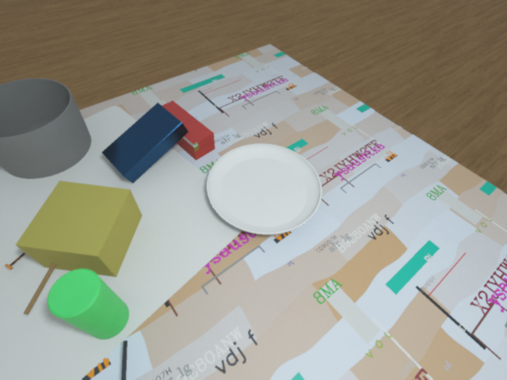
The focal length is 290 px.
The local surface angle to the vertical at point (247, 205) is 90°.
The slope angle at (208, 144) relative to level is 90°.
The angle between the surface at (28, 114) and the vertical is 3°.
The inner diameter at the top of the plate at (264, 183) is 0.136 m.
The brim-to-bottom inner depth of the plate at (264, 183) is 0.012 m.
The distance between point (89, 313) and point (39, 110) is 0.333 m.
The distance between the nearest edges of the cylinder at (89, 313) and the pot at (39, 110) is 0.186 m.
